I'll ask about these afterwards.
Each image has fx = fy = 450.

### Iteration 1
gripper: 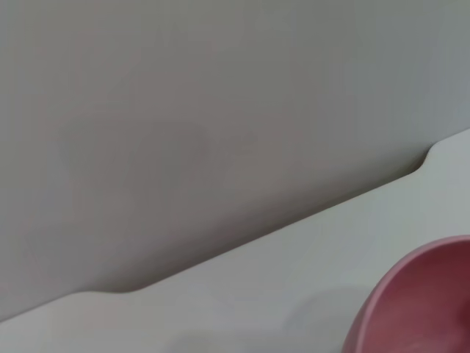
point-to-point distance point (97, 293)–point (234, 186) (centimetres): 14.9
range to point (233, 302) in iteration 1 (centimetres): 37.4

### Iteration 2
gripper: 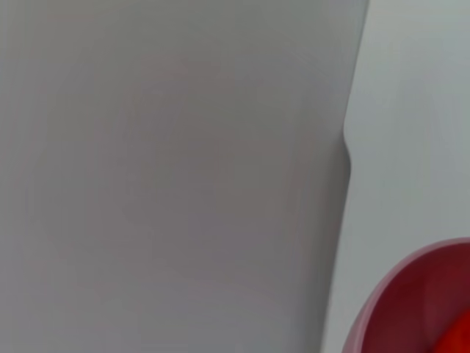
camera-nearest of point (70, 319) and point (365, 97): point (70, 319)
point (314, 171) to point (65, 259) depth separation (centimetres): 11.1

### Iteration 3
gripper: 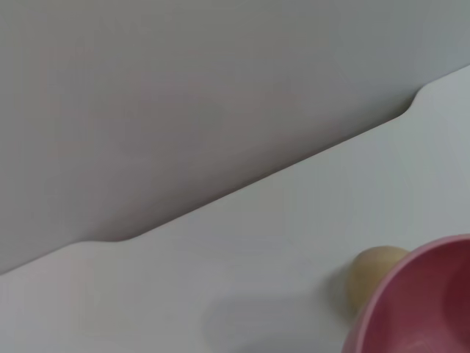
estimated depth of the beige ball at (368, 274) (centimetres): 32.2
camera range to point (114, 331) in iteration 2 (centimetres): 36.3
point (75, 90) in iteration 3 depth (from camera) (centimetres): 31.1
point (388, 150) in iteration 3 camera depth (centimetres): 45.2
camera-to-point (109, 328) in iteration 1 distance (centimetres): 36.2
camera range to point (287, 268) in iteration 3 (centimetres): 37.9
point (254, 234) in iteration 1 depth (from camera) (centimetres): 46.1
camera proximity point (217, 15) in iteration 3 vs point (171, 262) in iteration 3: point (217, 15) in iteration 3
